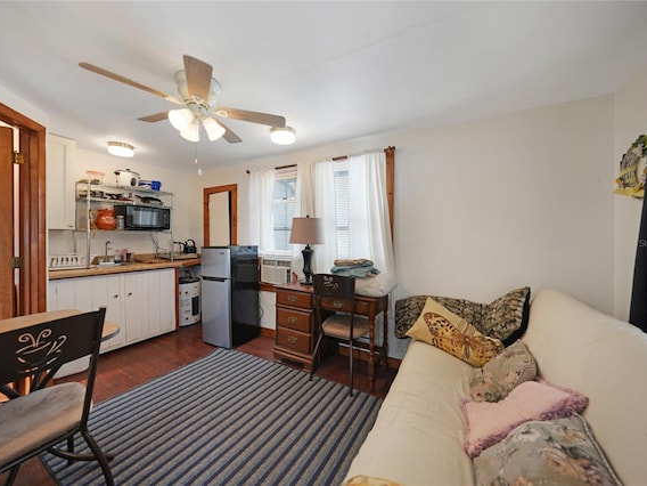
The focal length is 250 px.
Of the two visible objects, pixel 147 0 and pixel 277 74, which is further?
pixel 277 74

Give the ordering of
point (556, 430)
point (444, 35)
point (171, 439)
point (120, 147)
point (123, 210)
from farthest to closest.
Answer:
point (123, 210) → point (120, 147) → point (171, 439) → point (444, 35) → point (556, 430)

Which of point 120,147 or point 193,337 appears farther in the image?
point 193,337

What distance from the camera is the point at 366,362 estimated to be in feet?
8.51

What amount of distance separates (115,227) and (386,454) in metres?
3.66

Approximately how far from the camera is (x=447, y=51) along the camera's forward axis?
1.39 m

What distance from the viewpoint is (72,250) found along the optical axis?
9.48 feet

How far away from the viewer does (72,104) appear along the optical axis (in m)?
1.87

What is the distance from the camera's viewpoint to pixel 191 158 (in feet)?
10.7

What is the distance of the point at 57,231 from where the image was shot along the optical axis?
109 inches

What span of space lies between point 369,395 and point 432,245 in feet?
4.73

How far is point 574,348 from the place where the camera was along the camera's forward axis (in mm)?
1216

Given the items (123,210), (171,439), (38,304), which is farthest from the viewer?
(123,210)

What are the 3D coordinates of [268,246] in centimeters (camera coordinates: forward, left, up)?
(328, 75, -5)

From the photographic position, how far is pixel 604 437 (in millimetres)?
859

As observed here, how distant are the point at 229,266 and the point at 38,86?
2.04 meters

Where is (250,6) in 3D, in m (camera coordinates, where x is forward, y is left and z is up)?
(1.07, 0.33, 1.04)

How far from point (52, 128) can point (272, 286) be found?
9.09 feet

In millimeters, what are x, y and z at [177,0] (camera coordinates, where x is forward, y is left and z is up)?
(1035, 633, 1042)

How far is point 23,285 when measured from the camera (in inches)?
74.9

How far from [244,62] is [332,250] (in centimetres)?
187

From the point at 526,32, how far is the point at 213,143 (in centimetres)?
268

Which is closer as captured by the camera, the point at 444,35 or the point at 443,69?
the point at 444,35
